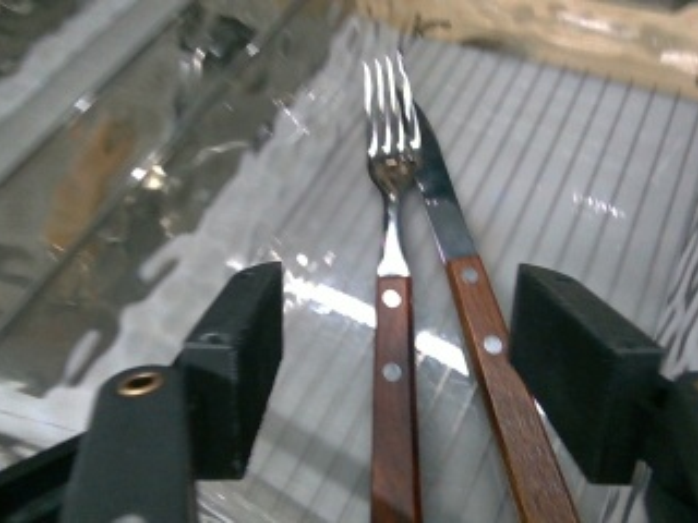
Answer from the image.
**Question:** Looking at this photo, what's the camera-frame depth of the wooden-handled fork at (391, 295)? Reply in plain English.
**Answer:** Roughly 173 mm from the viewpoint.

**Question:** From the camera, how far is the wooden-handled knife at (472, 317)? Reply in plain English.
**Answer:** 164 mm.

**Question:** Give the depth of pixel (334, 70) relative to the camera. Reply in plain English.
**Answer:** About 242 mm.

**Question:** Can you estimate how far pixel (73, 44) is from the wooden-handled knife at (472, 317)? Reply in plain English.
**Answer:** I get 288 mm.

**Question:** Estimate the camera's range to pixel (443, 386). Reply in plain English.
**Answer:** That's 167 mm.

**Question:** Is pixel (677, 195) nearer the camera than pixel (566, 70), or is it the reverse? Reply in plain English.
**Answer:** Pixel (677, 195), it seems.

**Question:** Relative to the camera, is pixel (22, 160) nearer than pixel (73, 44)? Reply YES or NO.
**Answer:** YES

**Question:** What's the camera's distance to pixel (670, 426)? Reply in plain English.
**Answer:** It's roughly 61 mm from the lens.

